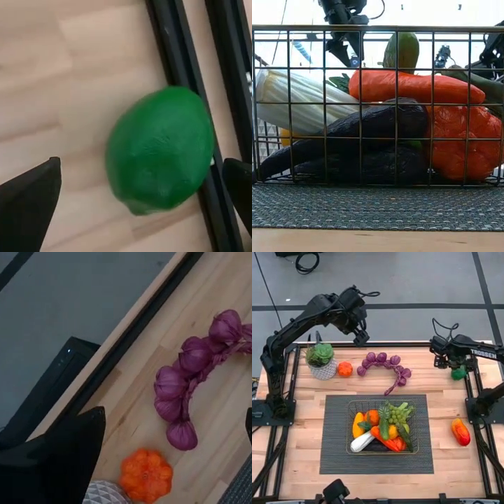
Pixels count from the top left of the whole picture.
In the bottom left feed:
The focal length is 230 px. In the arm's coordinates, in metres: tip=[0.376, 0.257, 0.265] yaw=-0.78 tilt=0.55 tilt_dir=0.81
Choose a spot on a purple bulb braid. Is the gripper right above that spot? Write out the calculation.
Purple bulb braid: pixel (215, 363)
Spot straight below the gripper: (169, 424)
Gap right in the image ≈ 0.067 m
Gap up in the image ≈ 0.087 m
Image right, in the arm's axes = (cos(yaw), sin(yaw)) = (cos(-0.78), sin(-0.78)) = (0.711, -0.703)
Image up, in the arm's axes = (-sin(yaw), cos(yaw)) = (0.703, 0.711)
Move = gap right × image right + gap up × image up = 0.067 × (0.711, -0.703) + 0.087 × (0.703, 0.711) = (0.109, 0.015) m
Goal = tip + move = (0.376, 0.257) + (0.109, 0.015) = (0.485, 0.272) m
Length of the move = √(0.109² + 0.015²) = 0.110 m
Lined up (within 0.02 m)? 0.110 ≥ 0.02, so no
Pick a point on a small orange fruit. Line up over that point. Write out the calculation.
Small orange fruit: pixel (146, 475)
Spot straight below the gripper: (169, 424)
Gap right in the image ≈ -0.033 m
Gap up in the image ≈ -0.069 m
Image right, in the arm's axes = (cos(yaw), sin(yaw)) = (cos(-0.78), sin(-0.78)) = (0.711, -0.703)
Image up, in the arm's axes = (-sin(yaw), cos(yaw)) = (0.703, 0.711)
Move = gap right × image right + gap up × image up = -0.033 × (0.711, -0.703) + (-0.069) × (0.703, 0.711) = (-0.072, -0.026) m
Goal = tip + move = (0.376, 0.257) + (-0.072, -0.026) = (0.304, 0.231) m
Length of the move = √((-0.072)² + (-0.026)²) = 0.077 m
Lined up before moving (within 0.02 m)? 0.077 ≥ 0.02, so no
